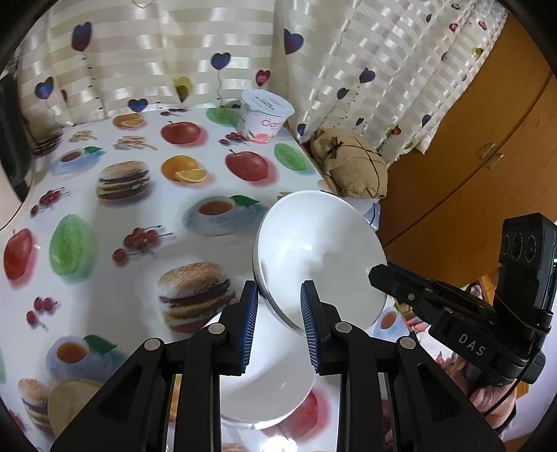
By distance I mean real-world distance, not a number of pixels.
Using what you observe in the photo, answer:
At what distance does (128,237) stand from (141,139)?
215mm

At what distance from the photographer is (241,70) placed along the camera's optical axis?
1.242 feet

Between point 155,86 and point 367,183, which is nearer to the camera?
point 155,86

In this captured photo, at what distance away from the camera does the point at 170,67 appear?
0.287m

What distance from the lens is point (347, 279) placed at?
0.176 metres

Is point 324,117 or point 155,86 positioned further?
point 324,117

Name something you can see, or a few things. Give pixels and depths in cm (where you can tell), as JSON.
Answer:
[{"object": "white bowl", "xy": [320, 250], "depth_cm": 18.5}, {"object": "yogurt tub", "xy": [265, 116], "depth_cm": 36.6}, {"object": "orange cabinet", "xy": [480, 146]}, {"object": "fruit-print table", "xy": [122, 216], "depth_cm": 23.9}, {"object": "heart-print curtain", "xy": [195, 52]}]

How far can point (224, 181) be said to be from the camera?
339mm

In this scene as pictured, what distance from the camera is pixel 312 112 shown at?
57.6cm

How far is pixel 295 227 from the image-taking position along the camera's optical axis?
0.560 ft

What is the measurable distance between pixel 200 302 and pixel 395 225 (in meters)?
1.028

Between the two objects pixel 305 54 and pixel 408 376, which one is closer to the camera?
pixel 408 376

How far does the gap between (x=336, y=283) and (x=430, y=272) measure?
0.987 meters

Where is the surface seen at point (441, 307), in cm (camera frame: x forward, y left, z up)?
(9.9, -10.3, -4.6)

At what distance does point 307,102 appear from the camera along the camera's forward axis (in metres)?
0.424

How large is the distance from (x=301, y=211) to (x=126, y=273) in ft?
0.706

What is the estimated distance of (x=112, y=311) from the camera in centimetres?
17.9

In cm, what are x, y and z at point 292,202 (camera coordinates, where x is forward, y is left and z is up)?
(15.8, -1.1, 2.3)
